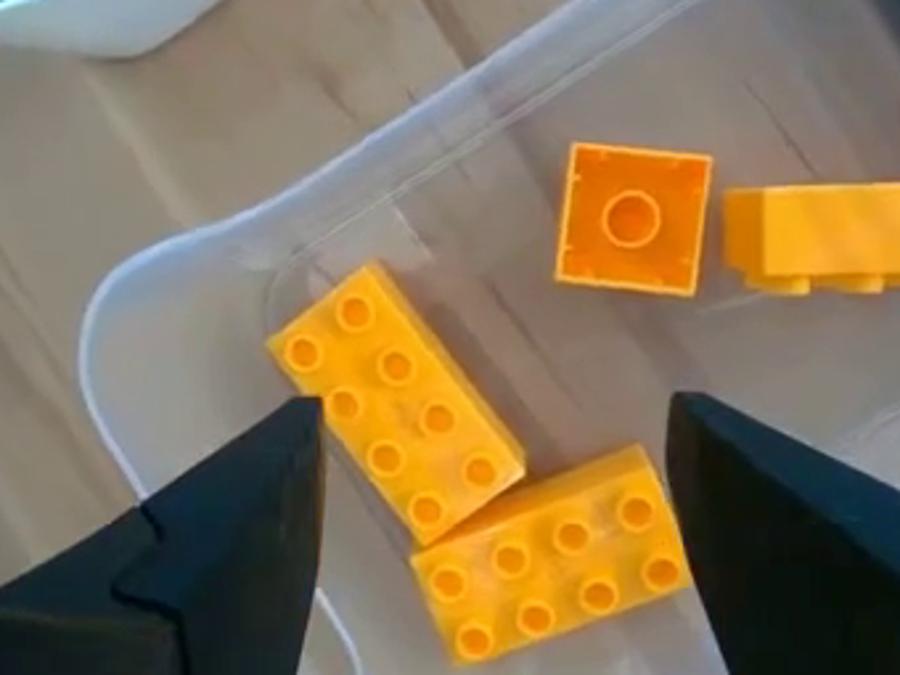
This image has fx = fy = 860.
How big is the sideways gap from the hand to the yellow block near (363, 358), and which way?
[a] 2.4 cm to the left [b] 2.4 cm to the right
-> [a]
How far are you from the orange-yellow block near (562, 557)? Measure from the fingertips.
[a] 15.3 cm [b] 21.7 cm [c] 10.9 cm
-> [c]
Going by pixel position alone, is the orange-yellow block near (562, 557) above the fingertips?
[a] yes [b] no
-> [b]
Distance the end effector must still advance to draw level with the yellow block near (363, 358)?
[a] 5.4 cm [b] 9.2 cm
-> [b]
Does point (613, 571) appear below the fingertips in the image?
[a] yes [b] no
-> [a]
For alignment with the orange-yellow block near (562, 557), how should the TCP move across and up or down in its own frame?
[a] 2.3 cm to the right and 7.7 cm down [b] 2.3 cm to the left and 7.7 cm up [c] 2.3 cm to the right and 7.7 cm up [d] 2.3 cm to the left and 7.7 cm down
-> [a]
